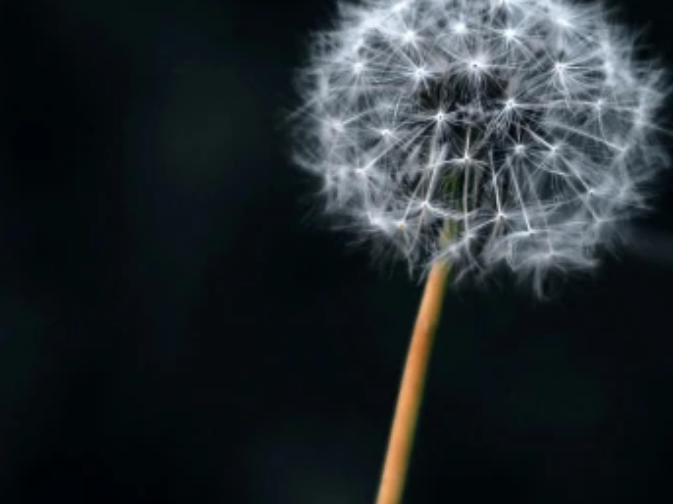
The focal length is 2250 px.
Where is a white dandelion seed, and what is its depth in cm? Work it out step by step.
Position in the image: (479, 116)
Edges: (299, 77), (664, 159)
Size in pixels = √((664 − 299)² + (159 − 77)²) = 374 px
Actual size ≈ 4.5 cm
Depth = focal length × actual size / size in pixels = 2250 × 4.5 / 374 = 27.1 cm
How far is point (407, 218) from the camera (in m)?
0.263
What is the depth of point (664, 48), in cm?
30.3
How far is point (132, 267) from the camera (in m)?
0.305
